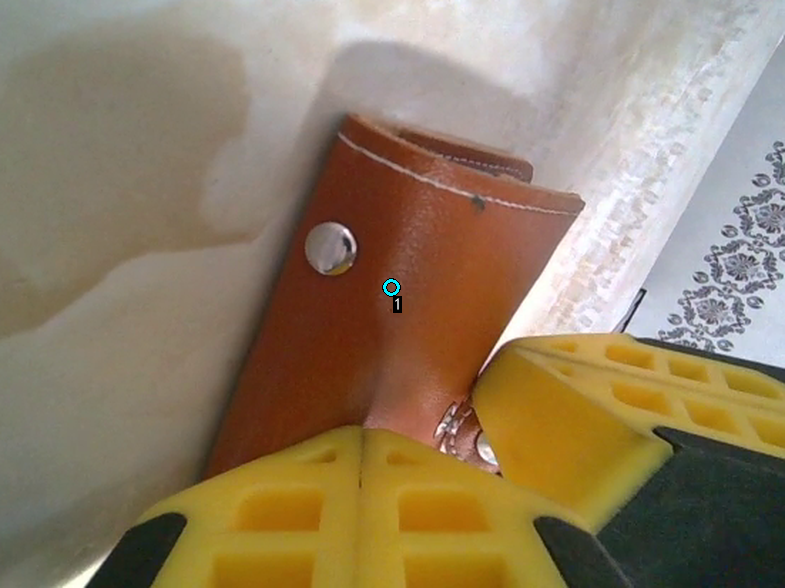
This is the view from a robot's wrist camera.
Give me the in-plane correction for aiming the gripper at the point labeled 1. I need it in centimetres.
right: 0.4 centimetres, then up: 3.5 centimetres
